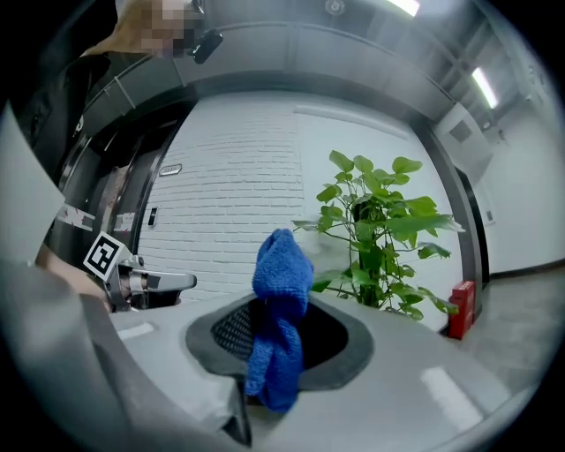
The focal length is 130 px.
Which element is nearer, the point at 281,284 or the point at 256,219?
the point at 281,284

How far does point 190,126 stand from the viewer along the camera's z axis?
3.780ft

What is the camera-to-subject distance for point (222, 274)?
779mm

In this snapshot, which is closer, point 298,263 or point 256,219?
point 298,263

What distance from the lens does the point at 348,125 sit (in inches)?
49.28

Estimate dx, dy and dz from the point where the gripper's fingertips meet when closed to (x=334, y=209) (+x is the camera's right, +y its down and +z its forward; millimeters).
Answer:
(285, -141, 597)

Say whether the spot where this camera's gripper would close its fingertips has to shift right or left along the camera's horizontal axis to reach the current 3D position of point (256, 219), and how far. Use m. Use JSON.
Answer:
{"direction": "left", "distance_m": 0.174}

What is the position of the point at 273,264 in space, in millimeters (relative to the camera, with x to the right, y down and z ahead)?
(-7, 26, 88)

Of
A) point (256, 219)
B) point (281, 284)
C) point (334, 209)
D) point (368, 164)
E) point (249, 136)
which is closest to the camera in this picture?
point (281, 284)

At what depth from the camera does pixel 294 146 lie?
1.077 meters

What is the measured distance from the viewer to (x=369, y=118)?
1266mm

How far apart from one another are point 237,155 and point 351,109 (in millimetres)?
1772

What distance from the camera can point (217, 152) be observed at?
40.74 inches

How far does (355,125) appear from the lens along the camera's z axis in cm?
127.1

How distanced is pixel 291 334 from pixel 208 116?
6.585 ft

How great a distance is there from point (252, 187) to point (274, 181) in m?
0.170

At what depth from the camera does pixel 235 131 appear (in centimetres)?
111.4

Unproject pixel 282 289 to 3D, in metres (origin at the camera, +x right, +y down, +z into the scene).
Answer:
(-0.001, 0.039, 0.077)

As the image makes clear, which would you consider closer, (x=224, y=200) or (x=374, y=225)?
(x=374, y=225)

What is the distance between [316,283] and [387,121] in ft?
8.590

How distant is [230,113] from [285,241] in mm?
1828

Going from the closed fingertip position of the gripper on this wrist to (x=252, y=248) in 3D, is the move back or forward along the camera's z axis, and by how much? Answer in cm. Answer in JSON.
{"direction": "forward", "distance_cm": 72.3}

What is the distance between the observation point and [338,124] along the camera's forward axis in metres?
1.238

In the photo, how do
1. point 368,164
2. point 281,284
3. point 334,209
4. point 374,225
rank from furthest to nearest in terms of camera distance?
point 334,209, point 368,164, point 374,225, point 281,284

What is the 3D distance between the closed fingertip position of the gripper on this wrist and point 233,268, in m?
0.783

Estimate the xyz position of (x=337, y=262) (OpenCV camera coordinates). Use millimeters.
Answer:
(352, 241, 814)

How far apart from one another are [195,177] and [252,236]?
718 mm
